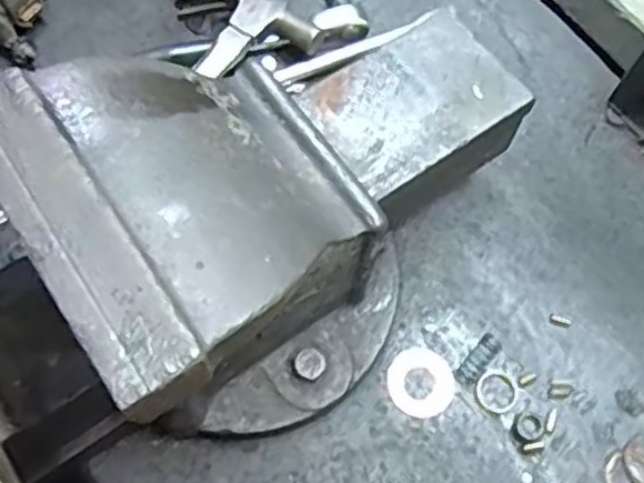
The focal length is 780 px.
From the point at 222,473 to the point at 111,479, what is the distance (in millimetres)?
83

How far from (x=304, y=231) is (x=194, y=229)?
70mm

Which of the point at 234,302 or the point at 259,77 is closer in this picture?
the point at 234,302

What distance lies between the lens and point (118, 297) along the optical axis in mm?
374

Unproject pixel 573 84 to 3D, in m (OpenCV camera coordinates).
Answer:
(0.239, -0.151, 0.745)

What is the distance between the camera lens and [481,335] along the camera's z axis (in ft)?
2.15

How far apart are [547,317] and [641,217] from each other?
0.435ft

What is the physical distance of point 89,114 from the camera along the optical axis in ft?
1.38

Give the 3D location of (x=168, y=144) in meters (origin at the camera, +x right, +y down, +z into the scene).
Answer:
(-0.086, -0.054, 0.427)

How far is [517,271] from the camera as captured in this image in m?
0.68

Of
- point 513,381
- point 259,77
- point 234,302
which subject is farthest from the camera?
point 513,381

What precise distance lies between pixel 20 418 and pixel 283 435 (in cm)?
21.3

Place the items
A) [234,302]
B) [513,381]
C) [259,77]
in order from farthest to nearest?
[513,381] → [259,77] → [234,302]

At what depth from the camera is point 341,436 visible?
62.2cm

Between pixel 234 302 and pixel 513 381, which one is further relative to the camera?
pixel 513 381

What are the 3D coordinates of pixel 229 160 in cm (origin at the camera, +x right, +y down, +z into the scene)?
(-5.4, -4.8, 44.4)

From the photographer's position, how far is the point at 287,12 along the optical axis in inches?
27.56

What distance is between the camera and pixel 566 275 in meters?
0.68

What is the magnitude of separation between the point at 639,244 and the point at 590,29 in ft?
0.70

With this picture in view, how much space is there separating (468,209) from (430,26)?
0.18 metres

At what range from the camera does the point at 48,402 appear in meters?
0.47

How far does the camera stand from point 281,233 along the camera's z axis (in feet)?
1.41
